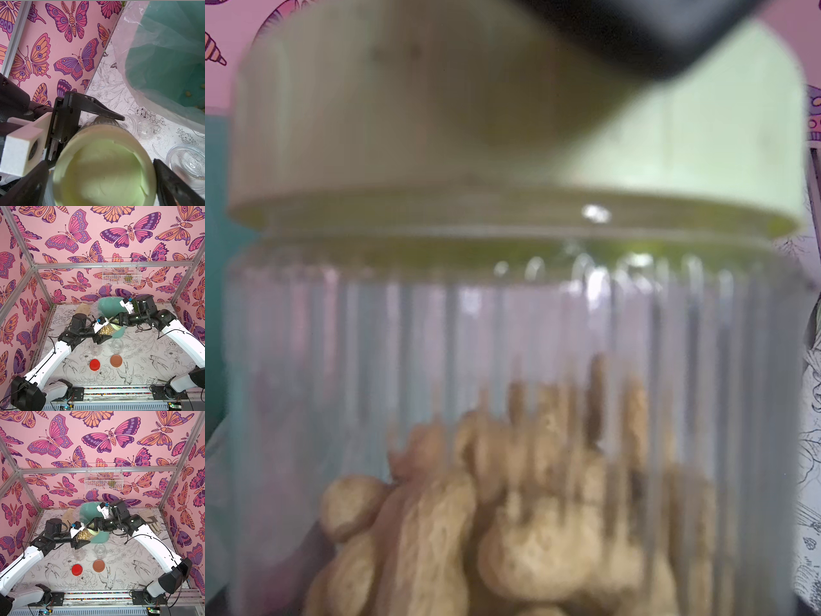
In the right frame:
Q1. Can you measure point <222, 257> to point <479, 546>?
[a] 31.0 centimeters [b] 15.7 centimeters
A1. [a]

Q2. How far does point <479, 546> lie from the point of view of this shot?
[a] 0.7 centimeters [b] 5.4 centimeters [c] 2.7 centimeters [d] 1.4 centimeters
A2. [b]

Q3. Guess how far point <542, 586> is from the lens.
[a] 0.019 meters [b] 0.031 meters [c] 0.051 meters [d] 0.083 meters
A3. [c]

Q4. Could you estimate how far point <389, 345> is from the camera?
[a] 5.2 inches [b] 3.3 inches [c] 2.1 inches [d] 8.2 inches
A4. [c]

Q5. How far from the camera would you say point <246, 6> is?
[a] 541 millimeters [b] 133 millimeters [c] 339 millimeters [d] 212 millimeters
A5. [a]

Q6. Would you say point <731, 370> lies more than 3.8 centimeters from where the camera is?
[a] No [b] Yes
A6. [b]

